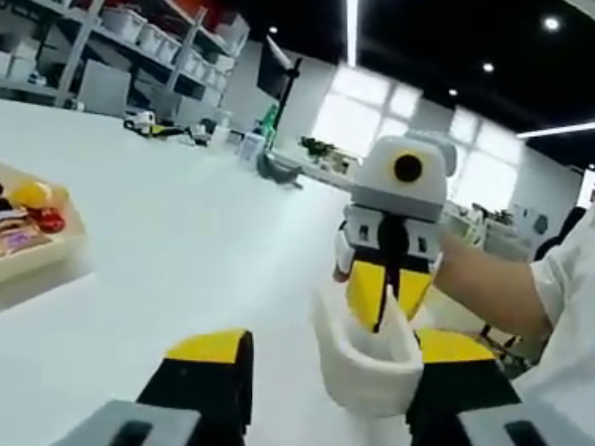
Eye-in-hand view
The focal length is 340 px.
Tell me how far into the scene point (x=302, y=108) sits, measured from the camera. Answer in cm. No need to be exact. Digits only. 546
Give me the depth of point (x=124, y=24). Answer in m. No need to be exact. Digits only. 2.19
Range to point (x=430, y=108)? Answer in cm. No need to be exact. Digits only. 521
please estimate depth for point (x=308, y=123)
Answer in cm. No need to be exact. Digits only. 546
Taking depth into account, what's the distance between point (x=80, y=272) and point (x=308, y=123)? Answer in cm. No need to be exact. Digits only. 551
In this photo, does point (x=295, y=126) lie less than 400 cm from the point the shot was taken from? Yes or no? no
